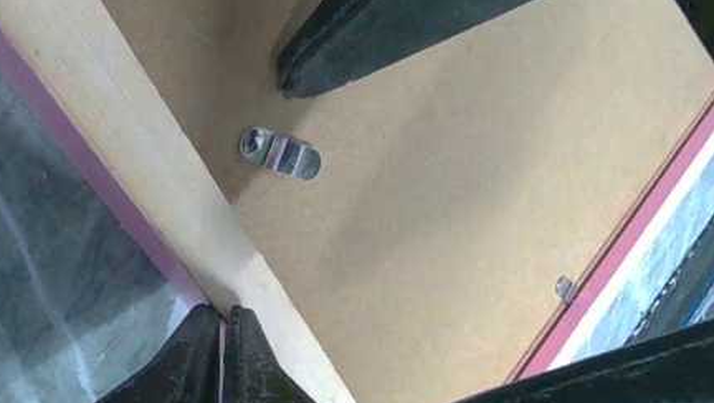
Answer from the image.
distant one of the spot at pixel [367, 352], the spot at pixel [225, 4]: the spot at pixel [367, 352]
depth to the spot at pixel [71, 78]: 10.4 centimeters
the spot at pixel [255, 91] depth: 14.7 centimeters
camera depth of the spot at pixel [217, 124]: 14.2 centimeters
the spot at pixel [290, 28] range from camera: 14.9 centimeters
